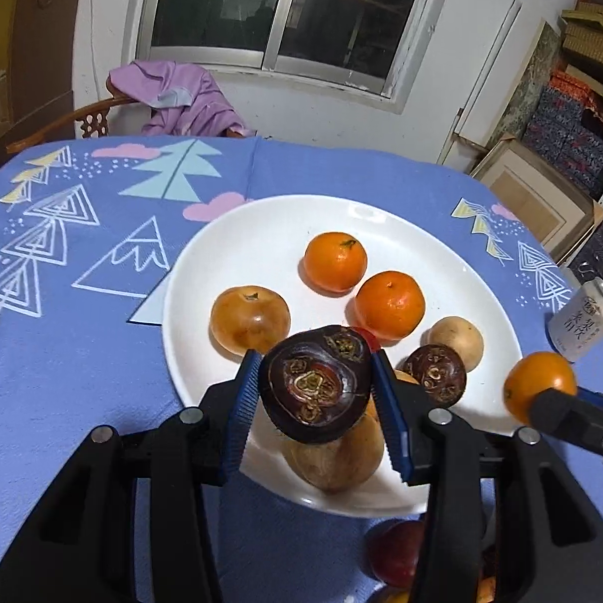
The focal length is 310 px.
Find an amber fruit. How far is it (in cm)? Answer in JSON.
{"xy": [249, 321], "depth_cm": 15.3}
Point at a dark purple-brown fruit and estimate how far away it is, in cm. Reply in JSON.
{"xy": [318, 383], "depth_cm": 10.0}
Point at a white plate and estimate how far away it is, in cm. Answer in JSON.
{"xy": [269, 233], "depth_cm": 24.5}
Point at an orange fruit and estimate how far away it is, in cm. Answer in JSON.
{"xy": [537, 383], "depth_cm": 10.0}
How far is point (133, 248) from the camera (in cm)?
21.8
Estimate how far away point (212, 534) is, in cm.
10.7
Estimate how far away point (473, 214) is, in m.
0.411
